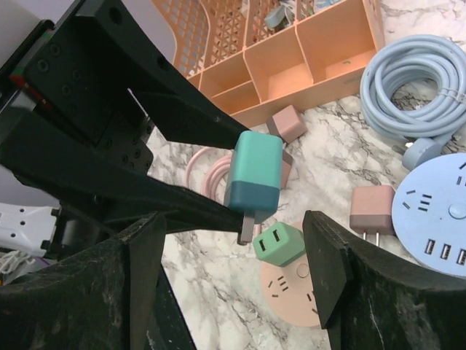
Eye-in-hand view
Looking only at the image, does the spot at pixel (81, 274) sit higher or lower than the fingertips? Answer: lower
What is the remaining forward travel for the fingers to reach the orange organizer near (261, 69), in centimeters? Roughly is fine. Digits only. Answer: 33
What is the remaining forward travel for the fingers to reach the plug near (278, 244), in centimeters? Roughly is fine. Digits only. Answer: 6
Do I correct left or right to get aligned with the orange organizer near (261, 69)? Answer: right
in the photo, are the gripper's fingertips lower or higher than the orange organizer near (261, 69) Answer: lower
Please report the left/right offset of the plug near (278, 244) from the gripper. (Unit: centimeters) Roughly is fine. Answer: right: 3
